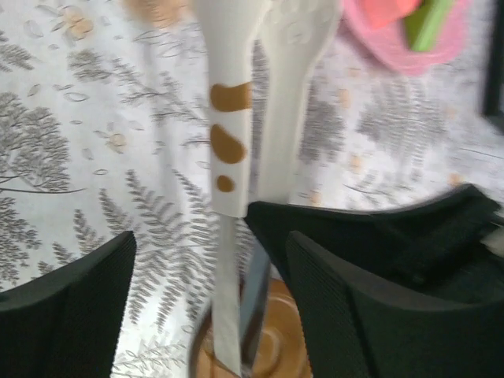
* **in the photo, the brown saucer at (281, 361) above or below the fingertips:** below
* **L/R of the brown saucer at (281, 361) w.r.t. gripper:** right
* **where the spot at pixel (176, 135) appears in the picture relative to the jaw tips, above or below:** above
